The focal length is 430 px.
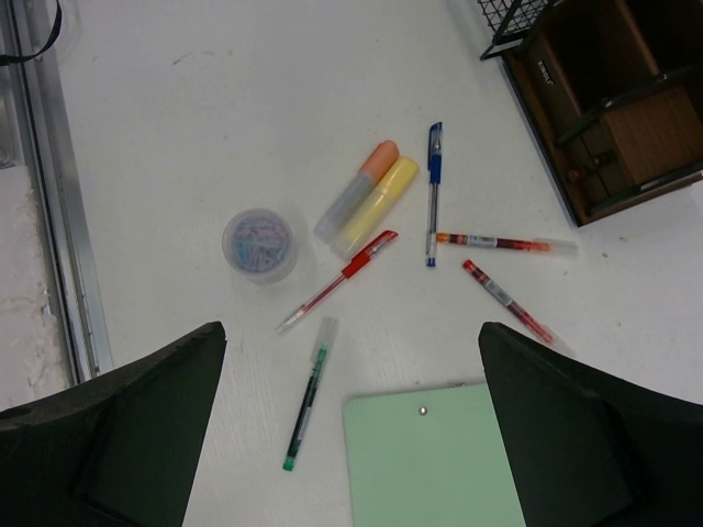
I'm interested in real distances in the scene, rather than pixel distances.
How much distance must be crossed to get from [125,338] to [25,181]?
0.18m

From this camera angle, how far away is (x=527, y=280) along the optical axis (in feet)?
1.40

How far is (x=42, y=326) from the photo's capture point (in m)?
0.39

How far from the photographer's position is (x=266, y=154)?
43.0 cm

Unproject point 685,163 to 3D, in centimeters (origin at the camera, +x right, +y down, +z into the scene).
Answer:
(27.7, -8.7, 36.0)

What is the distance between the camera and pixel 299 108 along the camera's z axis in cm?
43.9

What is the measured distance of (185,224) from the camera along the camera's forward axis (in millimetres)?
415

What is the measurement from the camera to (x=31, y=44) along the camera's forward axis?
0.43 meters

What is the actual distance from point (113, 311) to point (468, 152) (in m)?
0.38

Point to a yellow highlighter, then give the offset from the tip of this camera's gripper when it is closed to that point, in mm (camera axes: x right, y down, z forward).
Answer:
(378, 202), offset (22, -85, 266)

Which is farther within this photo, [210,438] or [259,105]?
[259,105]

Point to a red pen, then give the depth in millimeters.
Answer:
(337, 279), 413 millimeters

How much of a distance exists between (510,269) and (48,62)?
50.8 centimetres

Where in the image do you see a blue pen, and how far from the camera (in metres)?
(433, 192), 0.431 metres

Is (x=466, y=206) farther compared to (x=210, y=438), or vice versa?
(x=466, y=206)

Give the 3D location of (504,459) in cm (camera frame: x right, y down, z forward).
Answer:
(13.8, 18.0, 40.0)

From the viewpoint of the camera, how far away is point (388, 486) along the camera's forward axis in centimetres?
39.0

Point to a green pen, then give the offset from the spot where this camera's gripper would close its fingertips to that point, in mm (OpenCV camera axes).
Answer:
[308,405], offset (-42, 103, 242)

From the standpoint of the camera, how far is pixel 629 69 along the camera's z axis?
14.48 inches

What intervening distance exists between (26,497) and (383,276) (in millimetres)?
366
